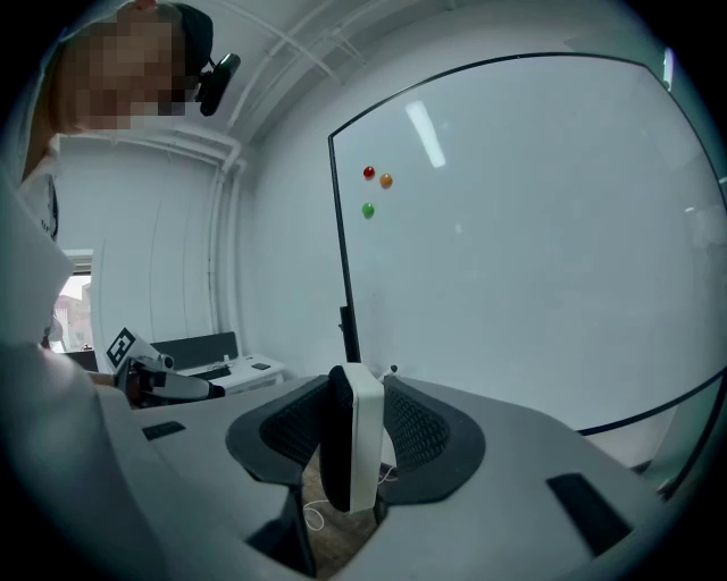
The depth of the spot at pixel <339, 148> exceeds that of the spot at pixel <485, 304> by 17.7 cm.
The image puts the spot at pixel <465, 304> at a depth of 27.9 cm.
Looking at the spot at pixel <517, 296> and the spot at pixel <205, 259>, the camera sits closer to the spot at pixel <517, 296>.
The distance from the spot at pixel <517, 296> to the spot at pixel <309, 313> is 104.9 cm.
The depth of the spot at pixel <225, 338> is 123.8 cm.
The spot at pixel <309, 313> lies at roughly 108.0 cm from the camera.
